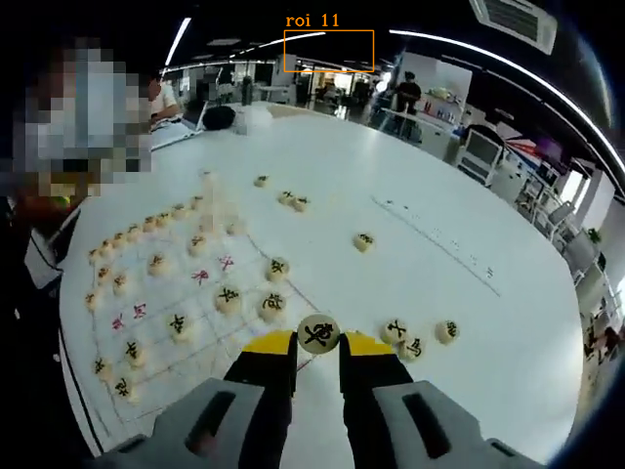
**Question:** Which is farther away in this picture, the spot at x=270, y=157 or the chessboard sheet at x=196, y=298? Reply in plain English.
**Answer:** Ranking the spot at x=270, y=157 and the chessboard sheet at x=196, y=298 by depth, the farther comes out as the spot at x=270, y=157.

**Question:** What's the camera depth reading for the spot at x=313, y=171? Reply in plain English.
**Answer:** Seen from the camera, the spot at x=313, y=171 lies at a depth of 416 mm.

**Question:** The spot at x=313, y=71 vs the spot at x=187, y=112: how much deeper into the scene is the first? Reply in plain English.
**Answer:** Subtracting the depth of the spot at x=187, y=112 from that of the spot at x=313, y=71 gives 3526 mm.

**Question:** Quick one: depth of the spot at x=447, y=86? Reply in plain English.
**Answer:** The camera depth at the spot at x=447, y=86 is 2346 mm.

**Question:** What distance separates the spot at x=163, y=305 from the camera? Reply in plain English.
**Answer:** From the viewpoint of this photo, the spot at x=163, y=305 is 161 mm away.

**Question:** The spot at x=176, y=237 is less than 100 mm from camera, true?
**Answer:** no

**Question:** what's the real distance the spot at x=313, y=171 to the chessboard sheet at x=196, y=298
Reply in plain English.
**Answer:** Between the spot at x=313, y=171 and the chessboard sheet at x=196, y=298, the distance is 331 mm.

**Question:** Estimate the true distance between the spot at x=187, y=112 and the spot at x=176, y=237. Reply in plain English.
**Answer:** The Euclidean distance from the spot at x=187, y=112 to the spot at x=176, y=237 measures 807 mm.

